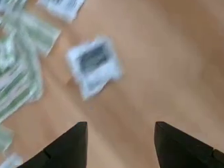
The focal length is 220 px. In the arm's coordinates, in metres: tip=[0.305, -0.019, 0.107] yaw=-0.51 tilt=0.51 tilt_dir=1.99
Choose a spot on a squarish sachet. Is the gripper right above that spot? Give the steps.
Squarish sachet: pixel (93, 64)
Spot straight below the gripper: (162, 104)
Gap right in the image ~ -0.072 m
Gap up in the image ~ 0.040 m
Image right, in the arm's axes = (cos(yaw), sin(yaw)) = (cos(-0.51), sin(-0.51)) = (0.873, -0.488)
Image up, in the arm's axes = (-sin(yaw), cos(yaw)) = (0.488, 0.873)
Move = gap right * image right + gap up * image up = -0.072 * (0.873, -0.488) + 0.040 * (0.488, 0.873) = (-0.043, 0.070) m
New position = tip + move = (0.305, -0.019) + (-0.043, 0.070) = (0.262, 0.051) m
Length of the move = sqrt((-0.043)**2 + 0.070**2) = 0.082 m
Lined up (within 0.02 m)? 0.082 >= 0.02, so no
